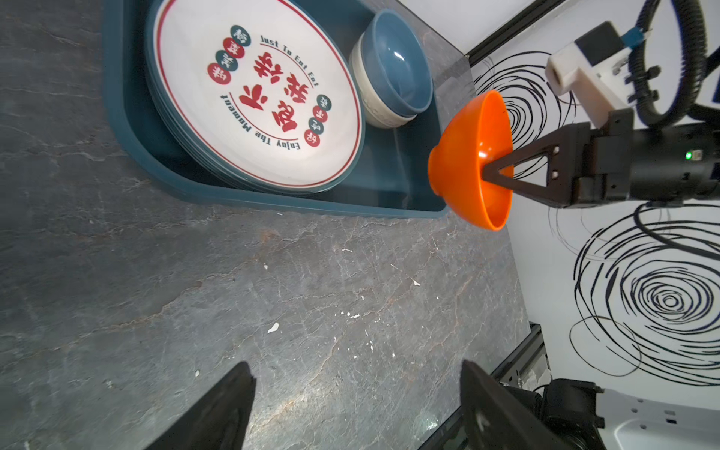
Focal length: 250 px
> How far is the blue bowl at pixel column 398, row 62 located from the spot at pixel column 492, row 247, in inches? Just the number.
16.7
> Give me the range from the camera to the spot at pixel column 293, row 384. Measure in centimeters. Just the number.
23.9
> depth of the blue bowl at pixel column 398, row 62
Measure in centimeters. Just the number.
35.0
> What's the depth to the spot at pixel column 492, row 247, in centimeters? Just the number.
57.4
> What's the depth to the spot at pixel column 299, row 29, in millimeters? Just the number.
274
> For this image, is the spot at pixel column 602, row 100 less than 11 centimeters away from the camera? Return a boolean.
false
